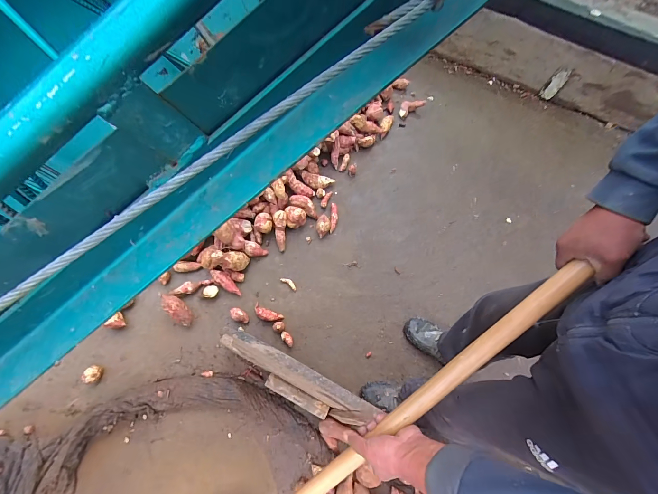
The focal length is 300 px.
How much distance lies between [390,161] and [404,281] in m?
0.690

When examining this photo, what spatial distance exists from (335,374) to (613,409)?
92.3 cm

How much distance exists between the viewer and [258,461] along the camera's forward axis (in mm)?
1067

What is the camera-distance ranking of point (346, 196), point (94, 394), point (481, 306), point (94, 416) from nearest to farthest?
point (481, 306) < point (94, 416) < point (94, 394) < point (346, 196)

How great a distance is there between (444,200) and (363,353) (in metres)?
0.887

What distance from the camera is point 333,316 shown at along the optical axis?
1272mm

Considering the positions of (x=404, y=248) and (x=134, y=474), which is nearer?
(x=134, y=474)

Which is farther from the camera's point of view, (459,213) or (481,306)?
(459,213)

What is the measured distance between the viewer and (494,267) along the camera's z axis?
1.415m

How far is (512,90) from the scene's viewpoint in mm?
1914

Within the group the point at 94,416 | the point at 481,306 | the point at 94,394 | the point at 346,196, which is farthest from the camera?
the point at 346,196

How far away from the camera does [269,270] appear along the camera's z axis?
52.96 inches

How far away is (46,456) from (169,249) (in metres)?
1.315

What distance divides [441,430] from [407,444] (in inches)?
18.79

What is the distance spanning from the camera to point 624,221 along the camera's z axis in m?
0.384

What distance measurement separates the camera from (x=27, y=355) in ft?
0.863

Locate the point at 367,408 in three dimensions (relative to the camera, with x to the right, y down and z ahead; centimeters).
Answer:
(10.8, 44.8, 83.4)

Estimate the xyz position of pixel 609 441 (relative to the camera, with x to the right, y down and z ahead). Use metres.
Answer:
(0.359, 0.249, 0.386)

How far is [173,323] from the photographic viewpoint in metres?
1.208

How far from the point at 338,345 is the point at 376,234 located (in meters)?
0.564

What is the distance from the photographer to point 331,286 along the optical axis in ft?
4.351

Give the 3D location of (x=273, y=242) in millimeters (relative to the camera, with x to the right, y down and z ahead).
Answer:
(-258, -20, 1385)

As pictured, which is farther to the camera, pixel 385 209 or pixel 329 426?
pixel 385 209
